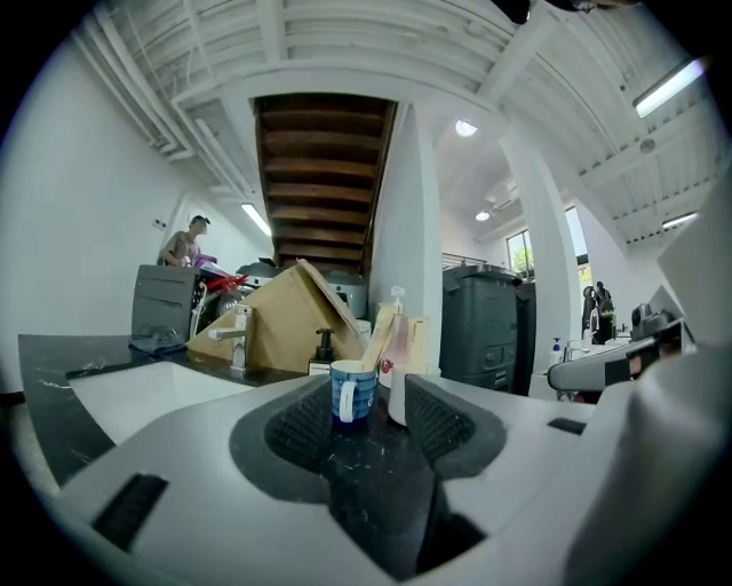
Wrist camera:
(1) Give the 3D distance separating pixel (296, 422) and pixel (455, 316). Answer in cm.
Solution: 95.2 cm.
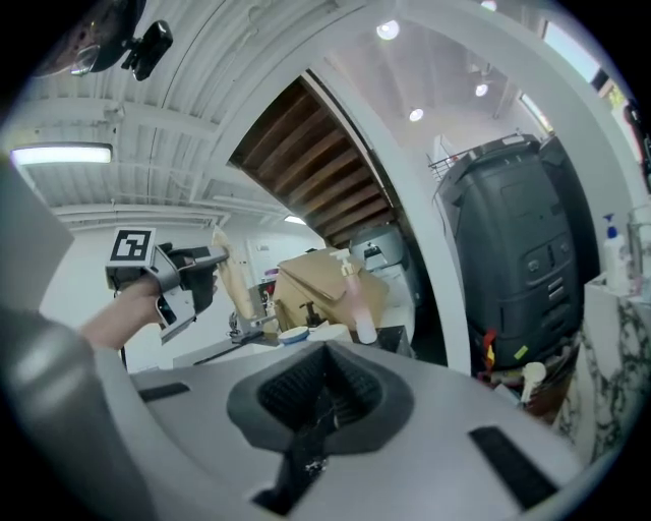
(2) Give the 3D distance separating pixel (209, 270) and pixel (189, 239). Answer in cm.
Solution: 267.4 cm.
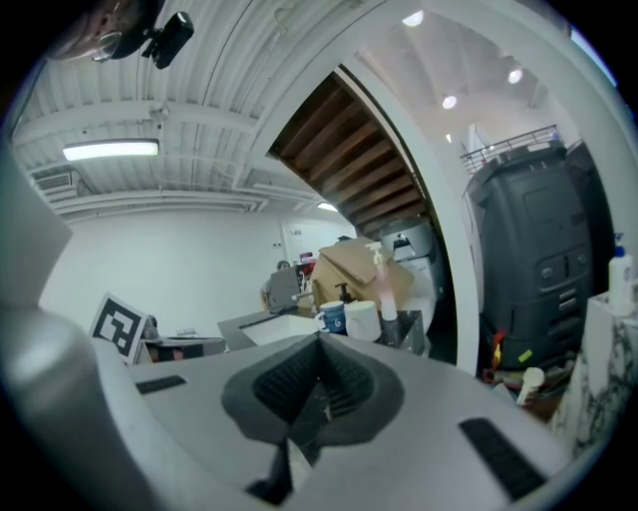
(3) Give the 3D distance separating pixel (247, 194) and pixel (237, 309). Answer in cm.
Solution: 196.5 cm.
